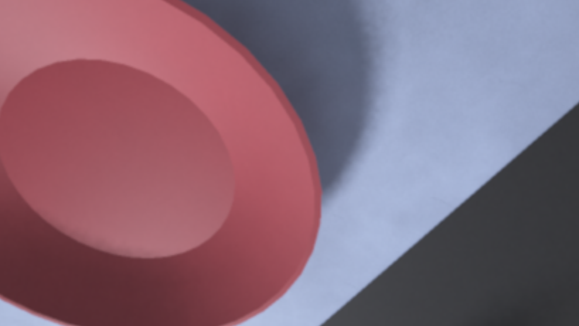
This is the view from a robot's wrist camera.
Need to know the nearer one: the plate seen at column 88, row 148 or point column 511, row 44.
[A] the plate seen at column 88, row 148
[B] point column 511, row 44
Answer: [B]
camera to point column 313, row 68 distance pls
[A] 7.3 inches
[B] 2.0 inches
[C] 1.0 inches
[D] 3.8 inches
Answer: [A]
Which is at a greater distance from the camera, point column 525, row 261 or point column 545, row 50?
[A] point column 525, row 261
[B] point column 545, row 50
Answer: [A]
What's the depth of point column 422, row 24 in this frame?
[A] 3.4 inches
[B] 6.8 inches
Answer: [B]
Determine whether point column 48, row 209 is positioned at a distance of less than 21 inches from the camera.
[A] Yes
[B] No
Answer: [A]
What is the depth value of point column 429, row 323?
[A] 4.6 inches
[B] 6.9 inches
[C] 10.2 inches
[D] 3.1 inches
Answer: [C]
